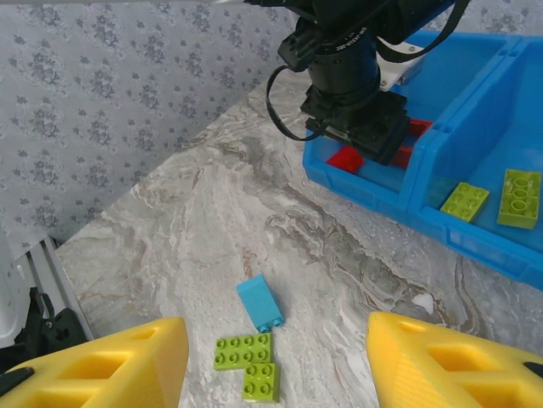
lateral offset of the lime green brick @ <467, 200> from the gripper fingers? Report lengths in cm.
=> right: 21.3 centimetres
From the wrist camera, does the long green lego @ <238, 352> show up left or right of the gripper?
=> left
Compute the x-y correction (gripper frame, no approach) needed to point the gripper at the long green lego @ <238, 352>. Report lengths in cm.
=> left: 3.6 centimetres, down: 21.9 centimetres
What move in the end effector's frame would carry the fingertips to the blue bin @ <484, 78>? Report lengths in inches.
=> right: 8.7 inches, up: 1.8 inches, forward: 11.6 inches
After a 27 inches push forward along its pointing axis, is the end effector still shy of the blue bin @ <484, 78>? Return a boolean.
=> false
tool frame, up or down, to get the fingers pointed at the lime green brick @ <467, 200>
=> down
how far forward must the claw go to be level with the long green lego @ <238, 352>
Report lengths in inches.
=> ~7.1 inches
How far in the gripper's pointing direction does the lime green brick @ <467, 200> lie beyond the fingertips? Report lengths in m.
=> ~0.258 metres
